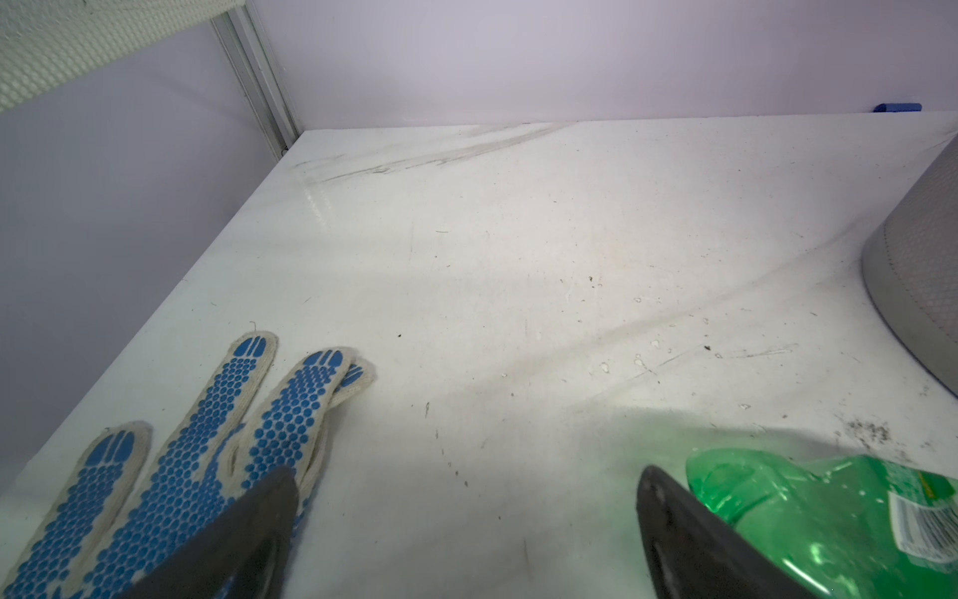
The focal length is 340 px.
If I want to set a napkin beside the blue-dotted work glove @ x=91, y=552 on the side away from the green bottle @ x=853, y=522, which side of the blue-dotted work glove @ x=91, y=552 is that in the image, right or left?
[A] right
[B] left
Answer:
B
If this photo were rotated 90 degrees counterclockwise, would the green bottle @ x=853, y=522 be below or above the blue-dotted work glove @ x=91, y=552?
[A] above
[B] below
Answer:
A
